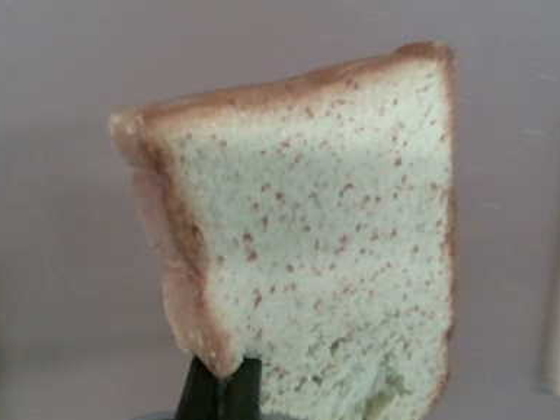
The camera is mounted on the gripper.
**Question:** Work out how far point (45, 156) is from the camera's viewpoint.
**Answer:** It's about 13.0 inches away.

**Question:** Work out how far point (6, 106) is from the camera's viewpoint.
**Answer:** It's about 12.4 inches away.

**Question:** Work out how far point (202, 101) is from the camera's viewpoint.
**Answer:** It's about 5.8 inches away.

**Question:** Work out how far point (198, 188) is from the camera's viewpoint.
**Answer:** It's about 5.6 inches away.

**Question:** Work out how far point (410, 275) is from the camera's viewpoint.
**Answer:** It's about 7.0 inches away.

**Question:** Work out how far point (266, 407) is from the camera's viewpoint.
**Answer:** It's about 6.4 inches away.

